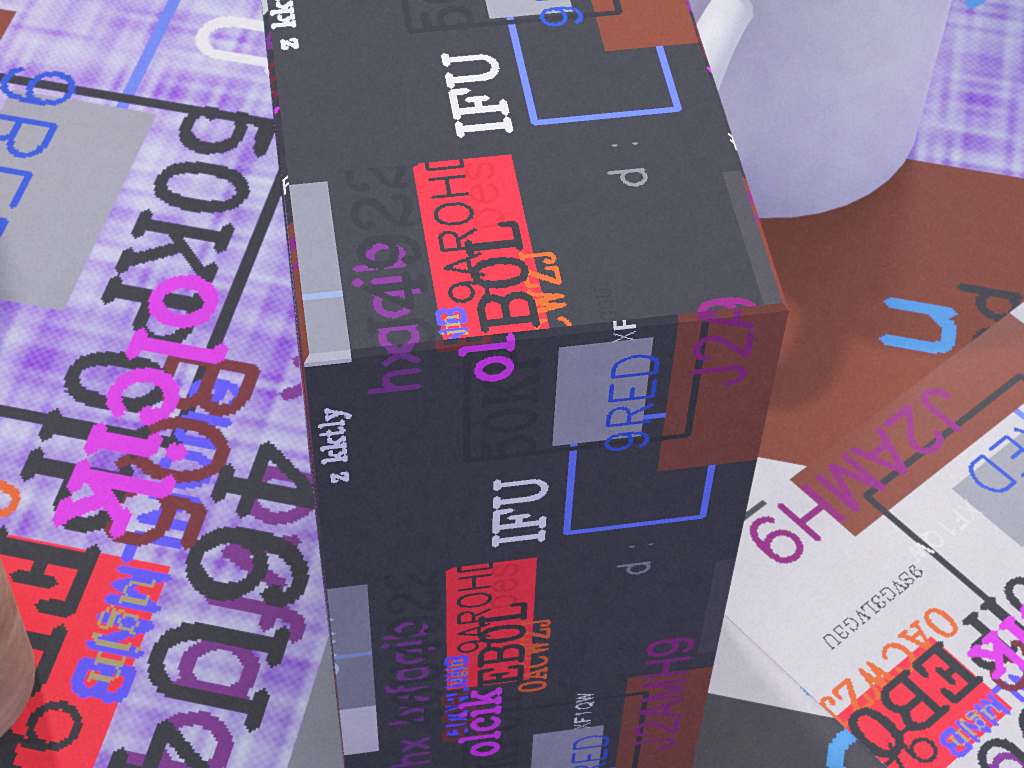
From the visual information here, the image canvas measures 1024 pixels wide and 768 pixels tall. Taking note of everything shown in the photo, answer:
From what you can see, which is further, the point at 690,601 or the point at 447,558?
the point at 690,601

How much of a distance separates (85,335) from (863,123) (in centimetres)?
19.2

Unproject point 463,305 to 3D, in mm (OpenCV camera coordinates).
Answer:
(-6, -10, 253)

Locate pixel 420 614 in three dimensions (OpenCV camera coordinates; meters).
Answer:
(-0.014, 0.036, 0.301)

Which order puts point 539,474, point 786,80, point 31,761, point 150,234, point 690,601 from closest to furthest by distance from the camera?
point 539,474
point 690,601
point 31,761
point 786,80
point 150,234

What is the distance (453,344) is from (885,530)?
0.641ft

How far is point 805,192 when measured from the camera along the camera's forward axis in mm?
470

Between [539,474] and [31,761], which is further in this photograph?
[31,761]

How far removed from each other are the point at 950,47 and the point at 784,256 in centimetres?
9.3

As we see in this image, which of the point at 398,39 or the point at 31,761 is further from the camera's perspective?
the point at 31,761

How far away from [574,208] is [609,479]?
42 mm

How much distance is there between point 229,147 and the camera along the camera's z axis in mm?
488

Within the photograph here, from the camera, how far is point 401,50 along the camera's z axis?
0.930 feet

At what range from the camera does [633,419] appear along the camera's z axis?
269mm

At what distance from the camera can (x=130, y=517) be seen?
1.368 ft

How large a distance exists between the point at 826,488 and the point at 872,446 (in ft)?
0.055

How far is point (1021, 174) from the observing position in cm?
48.8

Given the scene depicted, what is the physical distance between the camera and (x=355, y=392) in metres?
0.254

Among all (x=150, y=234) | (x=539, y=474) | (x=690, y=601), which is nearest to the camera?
(x=539, y=474)

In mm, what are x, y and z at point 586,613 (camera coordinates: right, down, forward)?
(12, 37, 309)

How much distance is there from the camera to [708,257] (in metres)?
0.259

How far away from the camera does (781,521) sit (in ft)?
1.378

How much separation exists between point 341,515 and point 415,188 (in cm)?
4.9
